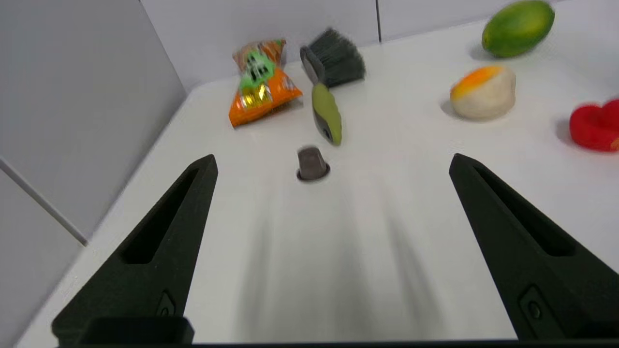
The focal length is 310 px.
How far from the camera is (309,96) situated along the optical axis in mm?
471

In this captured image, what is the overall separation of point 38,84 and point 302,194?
0.919ft

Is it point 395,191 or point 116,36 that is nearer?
point 395,191

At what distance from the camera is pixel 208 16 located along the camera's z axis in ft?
1.802

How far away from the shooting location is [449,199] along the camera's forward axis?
0.256 m

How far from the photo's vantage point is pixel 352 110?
0.410 meters

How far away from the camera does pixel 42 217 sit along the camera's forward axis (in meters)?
0.281

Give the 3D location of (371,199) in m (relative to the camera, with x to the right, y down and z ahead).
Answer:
(0.051, 0.019, 0.277)

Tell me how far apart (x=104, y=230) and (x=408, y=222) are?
1.023ft

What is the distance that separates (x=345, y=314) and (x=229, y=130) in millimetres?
322

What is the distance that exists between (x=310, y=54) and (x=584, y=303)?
46.7cm

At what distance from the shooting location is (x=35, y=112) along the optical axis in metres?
0.294

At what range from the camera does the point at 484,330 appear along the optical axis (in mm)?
176

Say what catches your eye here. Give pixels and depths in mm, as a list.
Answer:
- cookie [260, 84]: 425 mm

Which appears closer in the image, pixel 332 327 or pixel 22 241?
pixel 332 327

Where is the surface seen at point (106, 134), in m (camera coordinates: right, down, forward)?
(-0.259, -0.054, 0.385)

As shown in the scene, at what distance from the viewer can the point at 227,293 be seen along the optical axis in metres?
0.235

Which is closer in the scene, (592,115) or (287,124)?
(592,115)
